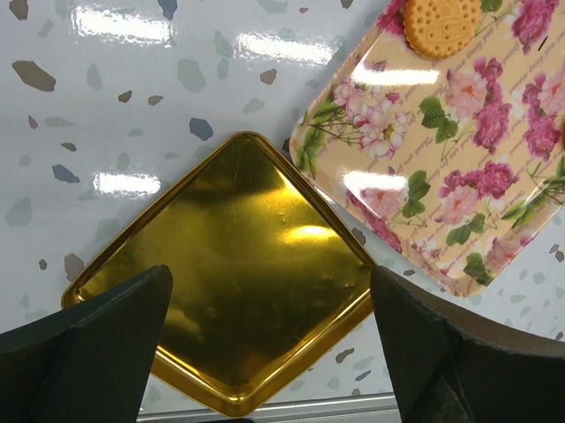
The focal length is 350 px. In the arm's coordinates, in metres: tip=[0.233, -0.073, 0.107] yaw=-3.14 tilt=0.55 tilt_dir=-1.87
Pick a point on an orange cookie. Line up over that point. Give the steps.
Orange cookie: pixel (440, 26)
Spot straight below the gripper: (249, 207)
Gap right in the image ≈ 0.116 m
Gap up in the image ≈ 0.114 m
Image right, in the arm's axes = (cos(yaw), sin(yaw)) = (cos(-3.14), sin(-3.14)) = (-1.000, -0.002)
Image up, in the arm's axes = (-sin(yaw), cos(yaw)) = (0.002, -1.000)
Move = gap right × image right + gap up × image up = 0.116 × (-1.000, -0.002) + 0.114 × (0.002, -1.000) = (-0.116, -0.114) m
Target = tip + move = (0.233, -0.073) + (-0.116, -0.114) = (0.117, -0.187) m
Length of the move = √((-0.116)² + (-0.114)²) = 0.163 m
Already lined up (within 0.02 m)? 0.163 ≥ 0.02, so no
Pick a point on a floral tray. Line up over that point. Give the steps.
Floral tray: pixel (440, 152)
Spot straight below the gripper: (249, 207)
Gap right in the image ≈ 0.137 m
Gap up in the image ≈ 0.036 m
Image right, in the arm's axes = (cos(yaw), sin(yaw)) = (cos(-3.14), sin(-3.14)) = (-1.000, -0.002)
Image up, in the arm's axes = (-sin(yaw), cos(yaw)) = (0.002, -1.000)
Move = gap right × image right + gap up × image up = 0.137 × (-1.000, -0.002) + 0.036 × (0.002, -1.000) = (-0.137, -0.036) m
Target = tip + move = (0.233, -0.073) + (-0.137, -0.036) = (0.096, -0.109) m
Length of the move = √((-0.137)² + (-0.036)²) = 0.142 m
Already lined up (within 0.02 m)? 0.142 ≥ 0.02, so no
